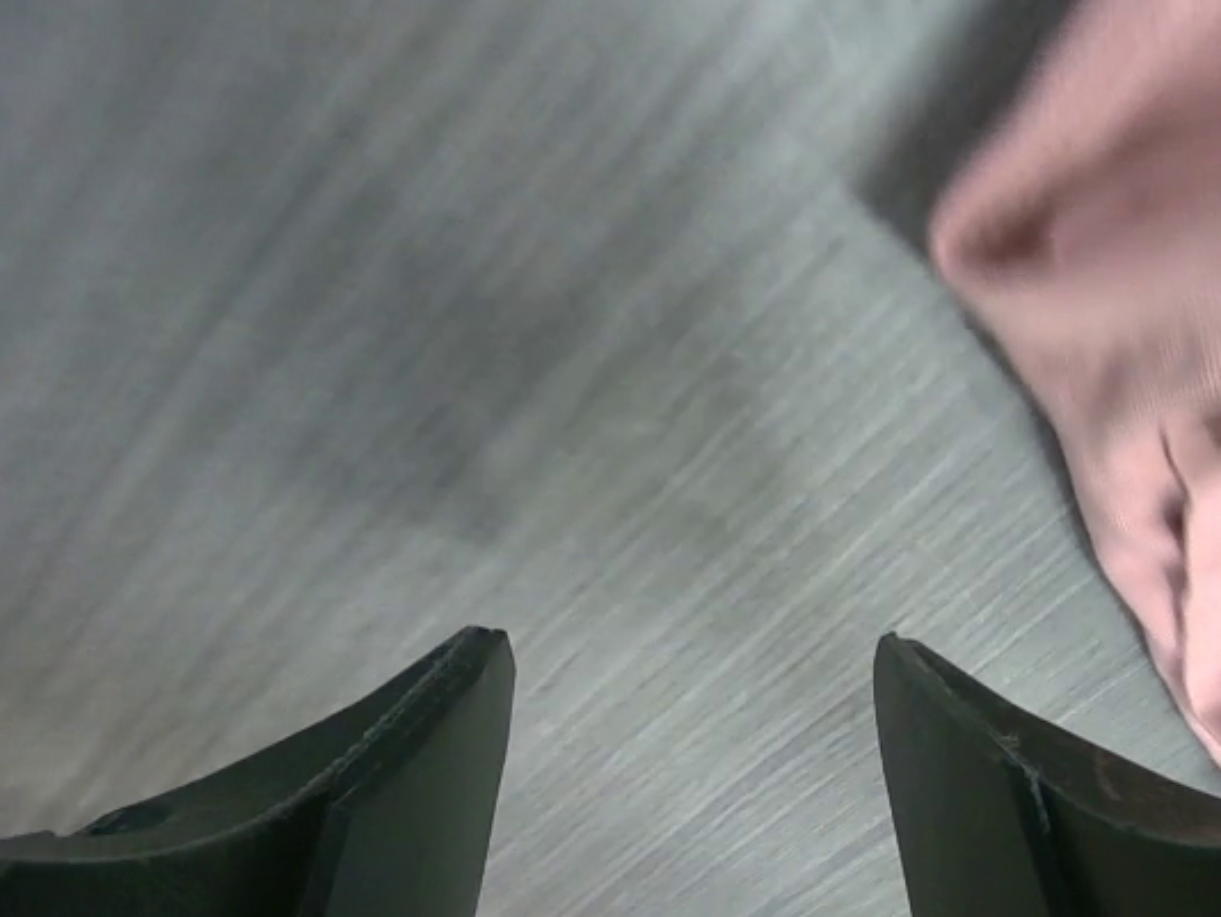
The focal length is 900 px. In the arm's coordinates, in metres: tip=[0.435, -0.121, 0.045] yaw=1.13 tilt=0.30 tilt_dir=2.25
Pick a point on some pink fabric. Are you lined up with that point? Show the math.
Pink fabric: at (1190, 238)
Spot straight below the gripper: (672, 549)
Gap right in the image ≈ 0.082 m
Gap up in the image ≈ 0.060 m
Image right, in the arm's axes = (cos(yaw), sin(yaw)) = (cos(1.13), sin(1.13)) = (0.427, 0.904)
Image up, in the arm's axes = (-sin(yaw), cos(yaw)) = (-0.904, 0.427)
Move = gap right · image right + gap up · image up = 0.082 · (0.427, 0.904) + 0.060 · (-0.904, 0.427) = (-0.019, 0.100) m
New position = tip + move = (0.435, -0.121) + (-0.019, 0.100) = (0.416, -0.021) m
Length of the move = √((-0.019)² + 0.100²) = 0.102 m
Lined up (within 0.02 m)? 0.102 ≥ 0.02, so no
